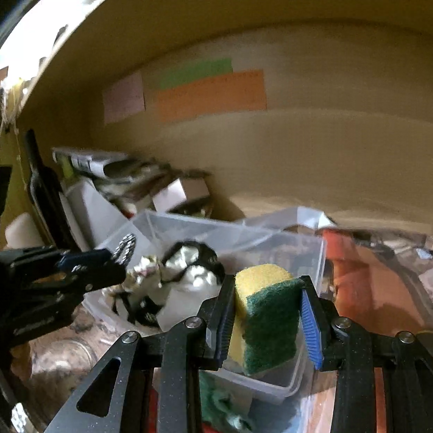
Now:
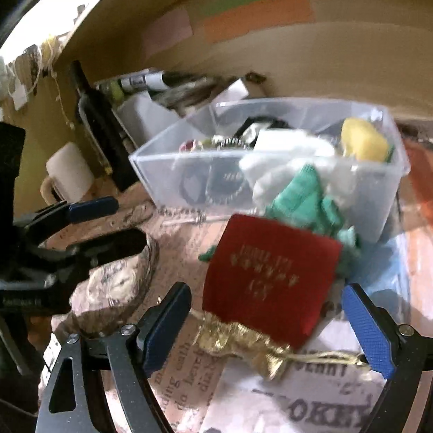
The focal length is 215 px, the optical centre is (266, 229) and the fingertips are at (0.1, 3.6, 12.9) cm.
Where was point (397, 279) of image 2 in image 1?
out of view
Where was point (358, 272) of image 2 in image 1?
out of view
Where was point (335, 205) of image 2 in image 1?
[223, 400]
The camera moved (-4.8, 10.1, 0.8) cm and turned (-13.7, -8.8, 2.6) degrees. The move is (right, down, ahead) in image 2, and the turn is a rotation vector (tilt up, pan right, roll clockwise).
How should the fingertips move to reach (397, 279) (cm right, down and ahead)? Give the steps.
Same point in image 1: out of view, so can't triangulate
Depth: about 12.9 cm
Right of the camera: about 9.4 cm
Down from the camera: about 3.6 cm
Offset = (right, down, depth) - fingertips = (9.4, 3.6, 12.9) - (0.1, 3.6, 12.9) = (9.3, 0.0, 0.0) cm
Is that point where the fingertips would close? no
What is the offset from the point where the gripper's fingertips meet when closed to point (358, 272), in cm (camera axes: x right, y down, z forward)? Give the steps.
Same point in image 1: out of view, so can't triangulate
Depth: about 14.3 cm
Right of the camera: about 6.6 cm
Down from the camera: about 3.1 cm
Offset = (right, down, depth) - fingertips = (6.6, 3.1, 14.3) - (0.1, 3.6, 12.9) = (6.5, -0.5, 1.4) cm
Is that point where the fingertips would close? no
